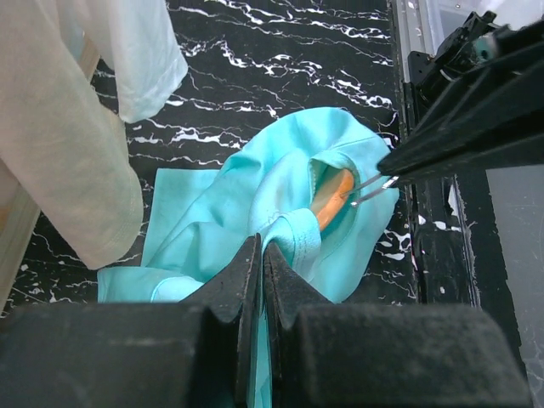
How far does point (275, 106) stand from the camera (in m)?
0.492

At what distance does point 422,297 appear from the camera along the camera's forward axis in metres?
0.408

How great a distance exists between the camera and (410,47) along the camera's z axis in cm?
59.7

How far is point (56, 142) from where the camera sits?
16.4 cm

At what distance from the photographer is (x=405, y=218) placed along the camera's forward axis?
1.469 ft

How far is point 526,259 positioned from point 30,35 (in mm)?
572

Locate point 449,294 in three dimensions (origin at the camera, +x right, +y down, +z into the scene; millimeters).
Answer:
(230, 111, 415)

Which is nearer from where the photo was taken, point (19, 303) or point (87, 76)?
point (19, 303)

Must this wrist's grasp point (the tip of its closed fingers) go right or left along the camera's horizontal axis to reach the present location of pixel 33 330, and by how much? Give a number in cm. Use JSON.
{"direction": "left", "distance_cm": 2.1}

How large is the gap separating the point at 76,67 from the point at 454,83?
0.725ft

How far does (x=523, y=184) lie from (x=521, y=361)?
26.5 cm

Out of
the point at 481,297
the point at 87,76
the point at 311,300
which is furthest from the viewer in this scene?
the point at 87,76

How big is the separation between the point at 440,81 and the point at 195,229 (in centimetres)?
42.7

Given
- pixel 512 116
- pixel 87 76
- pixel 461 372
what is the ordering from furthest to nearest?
pixel 87 76 > pixel 512 116 > pixel 461 372

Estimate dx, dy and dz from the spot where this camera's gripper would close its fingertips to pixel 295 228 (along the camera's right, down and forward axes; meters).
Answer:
(0.015, -0.009, 0.002)

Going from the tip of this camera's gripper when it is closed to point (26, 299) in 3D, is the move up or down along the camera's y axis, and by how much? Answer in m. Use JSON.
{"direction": "down", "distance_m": 0.077}

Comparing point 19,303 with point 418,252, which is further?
point 418,252

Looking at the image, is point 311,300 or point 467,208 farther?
point 467,208

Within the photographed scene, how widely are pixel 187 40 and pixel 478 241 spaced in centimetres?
52.1

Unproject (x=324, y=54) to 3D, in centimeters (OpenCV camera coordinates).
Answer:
(9.8, -25.3, 55.5)

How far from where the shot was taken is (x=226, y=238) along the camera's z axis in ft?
1.164

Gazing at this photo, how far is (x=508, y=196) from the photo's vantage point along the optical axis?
1.615ft

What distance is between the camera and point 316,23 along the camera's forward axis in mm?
586

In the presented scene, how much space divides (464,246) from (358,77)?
307 millimetres

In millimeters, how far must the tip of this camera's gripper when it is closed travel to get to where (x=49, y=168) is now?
118

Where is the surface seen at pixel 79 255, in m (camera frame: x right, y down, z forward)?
(-0.140, 0.037, 0.249)

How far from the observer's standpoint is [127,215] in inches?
9.37
